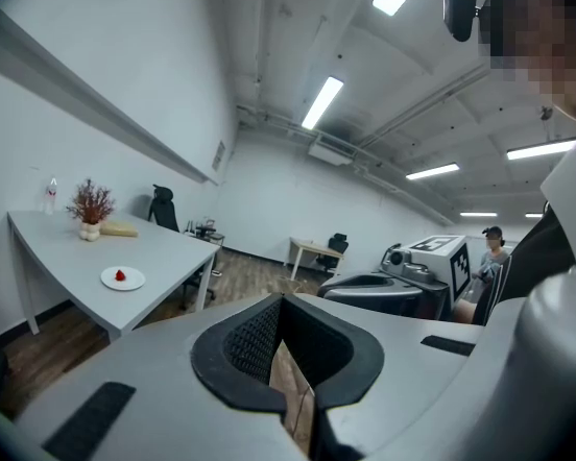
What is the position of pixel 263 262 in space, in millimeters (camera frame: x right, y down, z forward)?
(-577, 763, 3702)

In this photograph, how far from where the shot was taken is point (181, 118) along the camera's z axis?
1203 mm

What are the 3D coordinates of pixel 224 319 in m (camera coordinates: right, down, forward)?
(-0.032, 0.046, 0.072)

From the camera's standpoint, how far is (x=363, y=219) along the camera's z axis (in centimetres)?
422.3

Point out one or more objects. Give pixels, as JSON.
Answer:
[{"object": "plate", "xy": [129, 282]}]

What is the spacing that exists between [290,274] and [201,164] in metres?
2.760

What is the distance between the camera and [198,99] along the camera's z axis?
1.330 m

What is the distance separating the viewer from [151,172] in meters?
1.275

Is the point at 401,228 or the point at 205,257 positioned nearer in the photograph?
the point at 205,257

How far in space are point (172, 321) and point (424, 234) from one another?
269.28 inches

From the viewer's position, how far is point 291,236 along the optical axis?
3911 mm

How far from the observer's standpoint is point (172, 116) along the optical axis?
106.4 centimetres

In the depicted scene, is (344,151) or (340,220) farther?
(340,220)

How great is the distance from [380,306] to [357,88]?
3.047m

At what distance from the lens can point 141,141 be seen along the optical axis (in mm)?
963

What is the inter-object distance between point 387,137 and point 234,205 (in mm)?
3909

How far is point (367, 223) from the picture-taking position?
4.261 metres

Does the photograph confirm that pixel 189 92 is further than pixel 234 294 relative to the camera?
No
